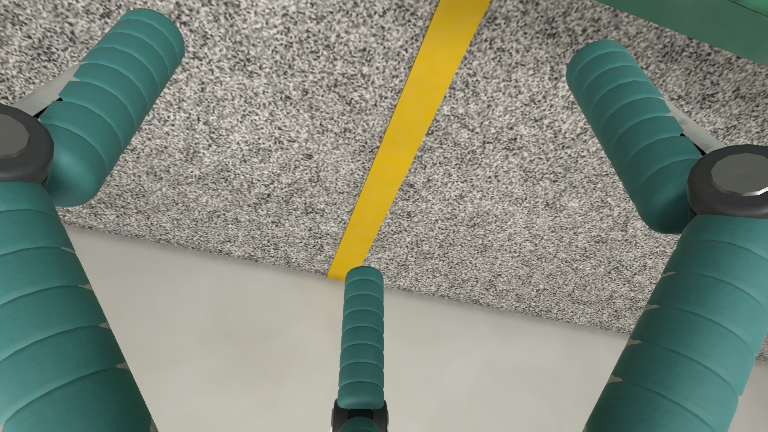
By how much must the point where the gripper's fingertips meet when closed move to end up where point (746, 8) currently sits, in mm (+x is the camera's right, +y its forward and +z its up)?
(178, 97, 81)

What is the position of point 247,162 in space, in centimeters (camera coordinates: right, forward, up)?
(-38.3, 131.5, 15.0)

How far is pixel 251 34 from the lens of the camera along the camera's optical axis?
1.045m

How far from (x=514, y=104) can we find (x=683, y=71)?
0.391 m

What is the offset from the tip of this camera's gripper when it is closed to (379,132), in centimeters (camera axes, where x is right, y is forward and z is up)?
(-0.9, 111.0, 20.2)

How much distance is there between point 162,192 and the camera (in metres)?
1.401

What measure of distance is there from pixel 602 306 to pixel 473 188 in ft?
2.849

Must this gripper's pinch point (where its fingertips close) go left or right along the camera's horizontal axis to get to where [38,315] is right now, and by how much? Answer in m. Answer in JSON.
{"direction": "left", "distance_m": 0.037}

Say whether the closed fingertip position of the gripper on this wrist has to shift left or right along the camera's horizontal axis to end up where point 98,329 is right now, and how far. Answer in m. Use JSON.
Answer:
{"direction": "left", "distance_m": 0.033}

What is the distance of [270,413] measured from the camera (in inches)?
52.22

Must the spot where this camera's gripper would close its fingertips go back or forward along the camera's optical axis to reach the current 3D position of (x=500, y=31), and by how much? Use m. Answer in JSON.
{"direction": "forward", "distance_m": 0.910}

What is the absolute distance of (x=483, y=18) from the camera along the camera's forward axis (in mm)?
1017

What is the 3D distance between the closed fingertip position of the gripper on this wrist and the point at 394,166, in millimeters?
1188

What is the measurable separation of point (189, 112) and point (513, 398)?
136.2 centimetres

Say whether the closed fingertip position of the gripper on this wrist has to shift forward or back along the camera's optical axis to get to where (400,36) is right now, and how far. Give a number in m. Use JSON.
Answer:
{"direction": "forward", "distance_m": 0.919}

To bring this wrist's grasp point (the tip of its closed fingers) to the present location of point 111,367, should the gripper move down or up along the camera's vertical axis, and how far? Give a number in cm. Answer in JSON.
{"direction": "down", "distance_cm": 3.7}

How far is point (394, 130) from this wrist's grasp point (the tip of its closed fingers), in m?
1.112

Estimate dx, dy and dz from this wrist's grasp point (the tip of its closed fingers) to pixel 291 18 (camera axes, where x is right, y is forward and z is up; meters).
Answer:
(-0.198, 0.890, 0.411)

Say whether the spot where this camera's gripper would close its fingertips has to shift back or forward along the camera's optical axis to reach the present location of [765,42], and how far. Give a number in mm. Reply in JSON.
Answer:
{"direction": "forward", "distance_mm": 110}

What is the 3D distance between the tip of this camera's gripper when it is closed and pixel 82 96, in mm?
70
